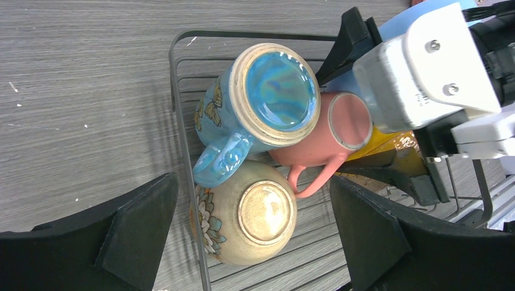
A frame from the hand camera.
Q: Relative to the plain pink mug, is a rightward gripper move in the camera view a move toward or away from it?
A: toward
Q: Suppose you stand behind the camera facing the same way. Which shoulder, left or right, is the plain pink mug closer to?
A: right
